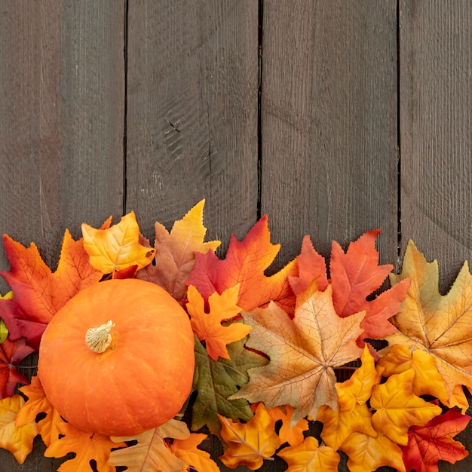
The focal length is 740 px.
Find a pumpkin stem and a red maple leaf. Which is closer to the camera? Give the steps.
Pumpkin stem: at (99, 337), depth: about 67.3 cm
Red maple leaf: at (246, 271), depth: about 76.2 cm
Comparison: 67.3 < 76.2
Closer to the camera: pumpkin stem
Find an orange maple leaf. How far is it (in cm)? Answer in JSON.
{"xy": [300, 353], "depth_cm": 74.4}
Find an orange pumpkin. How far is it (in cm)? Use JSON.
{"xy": [118, 357], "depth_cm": 68.7}
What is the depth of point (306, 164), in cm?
80.1
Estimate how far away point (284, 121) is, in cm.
80.2
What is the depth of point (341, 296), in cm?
76.5
